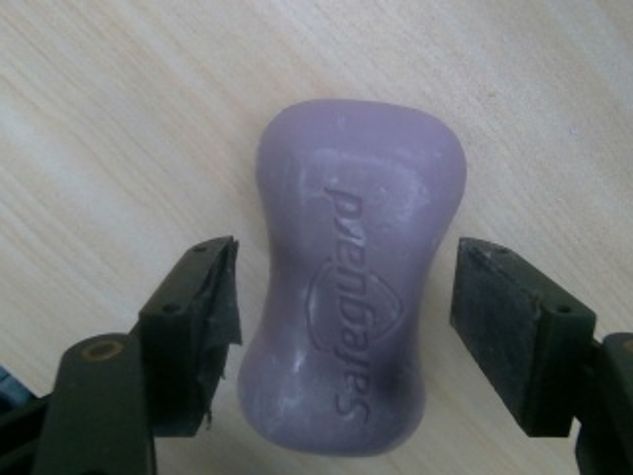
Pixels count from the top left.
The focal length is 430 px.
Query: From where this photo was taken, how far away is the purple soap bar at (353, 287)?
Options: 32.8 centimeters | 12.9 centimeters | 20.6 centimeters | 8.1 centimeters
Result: 8.1 centimeters
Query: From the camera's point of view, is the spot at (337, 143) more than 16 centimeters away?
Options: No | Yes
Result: No
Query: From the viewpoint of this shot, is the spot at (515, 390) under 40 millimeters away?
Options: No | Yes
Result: No
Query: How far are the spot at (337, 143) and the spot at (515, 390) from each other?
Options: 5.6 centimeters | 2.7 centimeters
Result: 5.6 centimeters
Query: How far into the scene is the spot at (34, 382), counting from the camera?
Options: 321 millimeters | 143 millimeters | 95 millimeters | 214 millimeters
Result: 143 millimeters
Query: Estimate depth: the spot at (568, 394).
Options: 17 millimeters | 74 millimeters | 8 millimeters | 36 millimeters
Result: 74 millimeters
